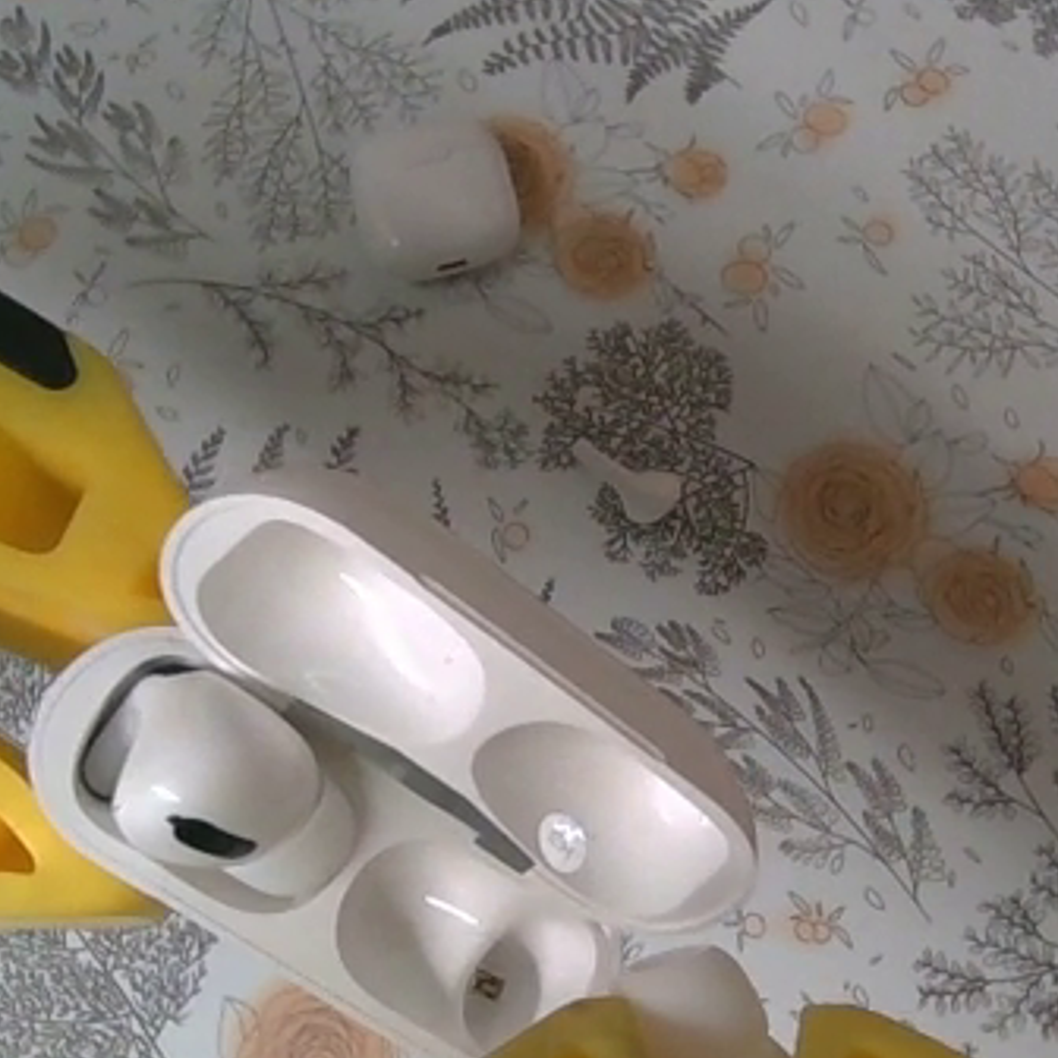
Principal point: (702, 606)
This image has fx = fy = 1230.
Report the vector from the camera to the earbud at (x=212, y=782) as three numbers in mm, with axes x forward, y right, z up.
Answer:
(100, -40, -14)
